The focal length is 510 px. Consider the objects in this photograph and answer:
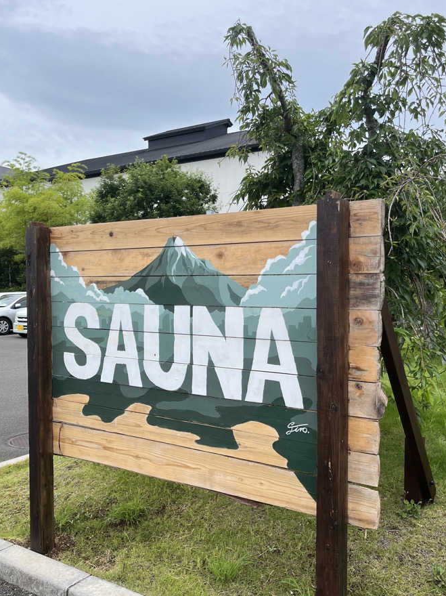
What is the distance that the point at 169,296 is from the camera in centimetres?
254

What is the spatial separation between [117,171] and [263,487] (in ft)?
85.2

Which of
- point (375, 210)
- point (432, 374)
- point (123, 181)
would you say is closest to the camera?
point (375, 210)

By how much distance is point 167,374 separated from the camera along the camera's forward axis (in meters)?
2.54

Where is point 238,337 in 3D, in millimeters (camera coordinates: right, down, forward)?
(70, 180, 2285)

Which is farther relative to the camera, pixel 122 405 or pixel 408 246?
pixel 408 246

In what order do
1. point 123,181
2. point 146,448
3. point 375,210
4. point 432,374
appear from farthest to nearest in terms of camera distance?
1. point 123,181
2. point 432,374
3. point 146,448
4. point 375,210

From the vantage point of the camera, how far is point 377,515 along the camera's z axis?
6.39 feet

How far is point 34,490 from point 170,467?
918 millimetres

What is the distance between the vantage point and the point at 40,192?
28805 mm

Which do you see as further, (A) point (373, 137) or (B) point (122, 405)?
(A) point (373, 137)

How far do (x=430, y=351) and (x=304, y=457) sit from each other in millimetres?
1664

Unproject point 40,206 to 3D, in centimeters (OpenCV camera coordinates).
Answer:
(-978, -491, 2751)

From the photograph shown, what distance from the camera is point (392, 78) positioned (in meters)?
3.62

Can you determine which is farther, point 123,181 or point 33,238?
point 123,181

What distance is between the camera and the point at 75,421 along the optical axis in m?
2.87

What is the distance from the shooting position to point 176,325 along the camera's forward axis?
2511mm

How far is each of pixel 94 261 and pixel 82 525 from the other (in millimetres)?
1691

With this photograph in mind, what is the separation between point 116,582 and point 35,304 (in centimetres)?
155

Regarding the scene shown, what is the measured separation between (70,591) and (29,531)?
2.70ft

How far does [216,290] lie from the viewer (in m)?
2.37

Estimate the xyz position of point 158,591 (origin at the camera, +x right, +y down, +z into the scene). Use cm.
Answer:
(-32, 144, 244)

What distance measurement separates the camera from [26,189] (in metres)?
29.5
